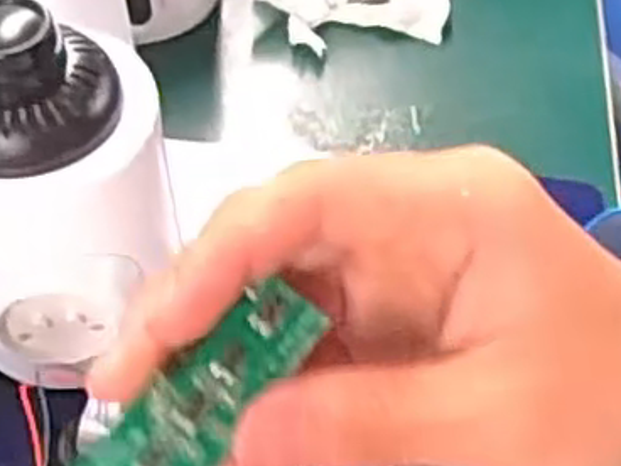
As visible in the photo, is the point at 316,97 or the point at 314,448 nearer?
the point at 314,448

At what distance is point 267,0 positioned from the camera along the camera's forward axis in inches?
19.51

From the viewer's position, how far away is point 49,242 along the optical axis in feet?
1.042

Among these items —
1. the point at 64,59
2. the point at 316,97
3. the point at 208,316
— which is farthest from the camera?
the point at 316,97

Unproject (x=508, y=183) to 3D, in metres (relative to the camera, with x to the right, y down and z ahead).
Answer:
(0.041, -0.010, 0.225)

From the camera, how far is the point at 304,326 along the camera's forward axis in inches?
8.75

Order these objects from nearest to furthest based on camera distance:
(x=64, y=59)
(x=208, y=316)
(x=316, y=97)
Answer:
(x=208, y=316), (x=64, y=59), (x=316, y=97)

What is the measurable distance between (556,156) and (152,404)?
0.262 m

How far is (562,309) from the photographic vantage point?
8.72 inches

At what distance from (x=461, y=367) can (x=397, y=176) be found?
0.040m

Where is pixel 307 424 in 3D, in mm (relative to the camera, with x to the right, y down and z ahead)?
(0, 37, 213)

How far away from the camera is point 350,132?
44.8cm

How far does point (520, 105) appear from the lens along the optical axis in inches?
18.11

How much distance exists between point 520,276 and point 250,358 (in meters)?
0.056

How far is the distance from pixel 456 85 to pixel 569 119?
5.0cm

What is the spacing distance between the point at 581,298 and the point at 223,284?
0.239 feet

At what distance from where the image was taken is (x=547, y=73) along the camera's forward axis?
47.8 cm

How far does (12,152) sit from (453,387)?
15.0cm

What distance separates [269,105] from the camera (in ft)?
1.517

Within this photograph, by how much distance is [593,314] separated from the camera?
22.2cm

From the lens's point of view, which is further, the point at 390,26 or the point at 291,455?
the point at 390,26

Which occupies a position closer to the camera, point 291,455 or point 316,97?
point 291,455

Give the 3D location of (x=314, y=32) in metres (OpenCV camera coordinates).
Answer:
(0.002, -0.088, 0.486)
